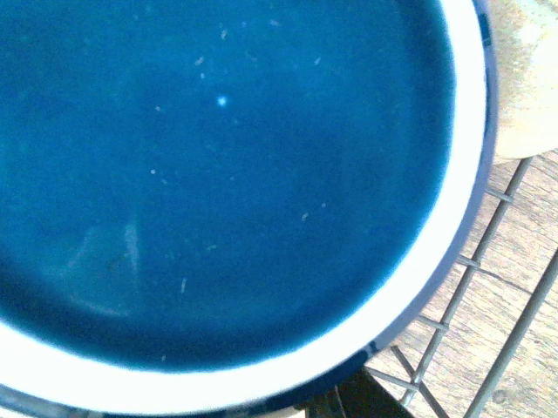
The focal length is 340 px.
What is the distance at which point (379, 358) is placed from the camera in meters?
0.172

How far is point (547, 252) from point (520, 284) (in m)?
0.021

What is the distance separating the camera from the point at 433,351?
0.173m

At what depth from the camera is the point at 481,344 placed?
174 mm

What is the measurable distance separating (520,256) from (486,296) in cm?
2.6

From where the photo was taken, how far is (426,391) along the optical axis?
6.94 inches

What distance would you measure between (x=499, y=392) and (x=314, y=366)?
0.179m

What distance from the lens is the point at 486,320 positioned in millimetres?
173

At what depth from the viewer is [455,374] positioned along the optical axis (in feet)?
0.578

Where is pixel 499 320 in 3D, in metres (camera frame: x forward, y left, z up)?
(0.173, -0.114, -0.058)

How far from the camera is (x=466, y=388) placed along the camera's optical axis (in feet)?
0.583

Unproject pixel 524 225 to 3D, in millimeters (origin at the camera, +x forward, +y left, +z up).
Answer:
(167, -123, -8)

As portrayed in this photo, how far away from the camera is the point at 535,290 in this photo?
17.2 centimetres

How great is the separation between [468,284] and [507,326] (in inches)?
1.31

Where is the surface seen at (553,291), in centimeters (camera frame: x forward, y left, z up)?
(17.3, -14.2, -4.2)

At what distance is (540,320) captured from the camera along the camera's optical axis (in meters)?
0.175
